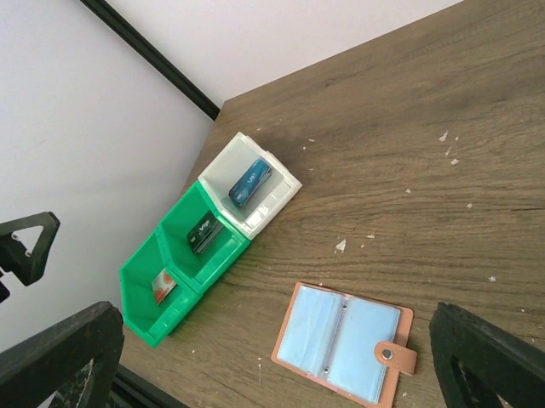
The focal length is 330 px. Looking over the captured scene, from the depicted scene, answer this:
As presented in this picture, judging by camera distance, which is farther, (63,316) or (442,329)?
(63,316)

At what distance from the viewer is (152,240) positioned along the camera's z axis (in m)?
0.64

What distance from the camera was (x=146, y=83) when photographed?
0.86 metres

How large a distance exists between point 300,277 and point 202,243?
0.768 ft

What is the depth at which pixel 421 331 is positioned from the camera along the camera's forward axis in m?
0.33

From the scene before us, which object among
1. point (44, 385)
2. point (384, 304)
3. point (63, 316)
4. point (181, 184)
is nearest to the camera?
point (44, 385)

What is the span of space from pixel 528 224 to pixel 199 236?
19.75 inches

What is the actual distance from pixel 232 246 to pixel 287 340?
0.578 ft

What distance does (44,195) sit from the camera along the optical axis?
2.215ft

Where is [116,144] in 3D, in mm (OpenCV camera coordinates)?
(-370, -141, 790)

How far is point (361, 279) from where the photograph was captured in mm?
402

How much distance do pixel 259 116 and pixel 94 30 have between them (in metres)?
0.44

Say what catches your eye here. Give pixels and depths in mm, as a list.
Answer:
- blue credit card (249, 183): 631 mm
- red-and-white card (163, 285): 647 mm
- dark card (204, 232): 634 mm
- white tray (274, 202): 522 mm
- green tray (143, 316): 572 mm

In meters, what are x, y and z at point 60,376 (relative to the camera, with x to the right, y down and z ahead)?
(-0.045, 0.037, 0.070)

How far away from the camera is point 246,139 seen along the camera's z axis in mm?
600

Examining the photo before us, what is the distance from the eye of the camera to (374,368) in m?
0.33

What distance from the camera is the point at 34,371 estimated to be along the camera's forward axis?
6.3 cm

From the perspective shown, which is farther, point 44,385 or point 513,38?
point 513,38
